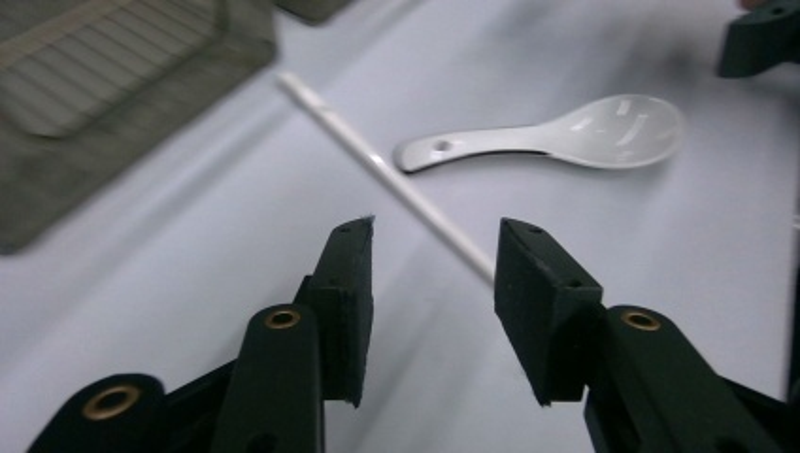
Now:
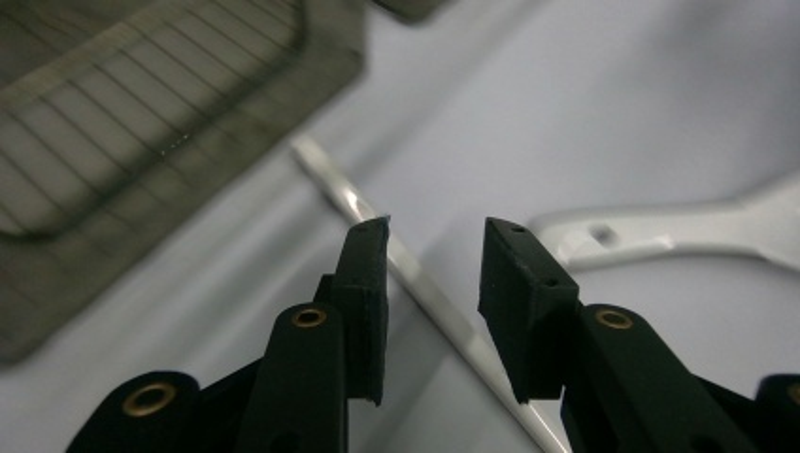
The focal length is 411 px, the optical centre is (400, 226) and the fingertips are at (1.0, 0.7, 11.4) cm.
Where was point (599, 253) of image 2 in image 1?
[435, 160]
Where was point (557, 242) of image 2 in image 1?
[412, 155]
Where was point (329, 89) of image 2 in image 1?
[249, 68]
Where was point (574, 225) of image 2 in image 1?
[424, 142]
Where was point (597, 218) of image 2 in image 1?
[438, 137]
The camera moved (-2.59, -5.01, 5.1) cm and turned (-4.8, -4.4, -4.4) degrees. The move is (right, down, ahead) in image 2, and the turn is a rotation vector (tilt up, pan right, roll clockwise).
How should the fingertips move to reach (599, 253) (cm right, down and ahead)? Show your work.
In image 1: (435, 160)
Lens distortion: small
Corrected for the turn = (435, 160) rotated by (4.8, 4.4, 4.4) degrees = (474, 127)
Parallax in y = 127 - 253 = -126 px
Pixels from centre = 127 - 226 = -99 px
Depth = (focal length * move down - pixels from centre * move ahead) / parallax = (411 * (-5.01) - (-99) * 5.1) / (-126) = (-2059.11 - (-504.9)) / (-126) = -1554.21 / (-126) = 12.3 cm
Right of the camera = (x - centre x) * depth / focal length = (599 - 400) * 12.3 / 411 = 6.0 cm
Down from the camera = (y - centre y) * depth / focal length = (253 - 226) * 12.3 / 411 = 0.8 cm
Offset = (right, down, depth) - fingertips = (6.0, 0.8, 12.3) - (1.0, 0.7, 11.4) = (5.0, 0.1, 0.9) cm
Between the fingers? no
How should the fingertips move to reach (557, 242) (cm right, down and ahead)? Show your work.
In image 1: (412, 155)
Lens distortion: small
Corrected for the turn = (412, 155) rotated by (4.8, 4.4, 4.4) degrees = (451, 121)
Parallax in y = 121 - 242 = -121 px
Pixels from centre = 121 - 226 = -105 px
Depth = (focal length * move down - pixels from centre * move ahead) / parallax = (411 * (-5.01) - (-105) * 5.1) / (-121) = (-2059.11 - (-535.5)) / (-121) = -1523.61 / (-121) = 12.6 cm
Right of the camera = (x - centre x) * depth / focal length = (557 - 400) * 12.6 / 411 = 4.8 cm
Down from the camera = (y - centre y) * depth / focal length = (242 - 226) * 12.6 / 411 = 0.5 cm
Offset = (right, down, depth) - fingertips = (4.8, 0.5, 12.6) - (1.0, 0.7, 11.4) = (3.8, -0.2, 1.2) cm
Between the fingers? maybe
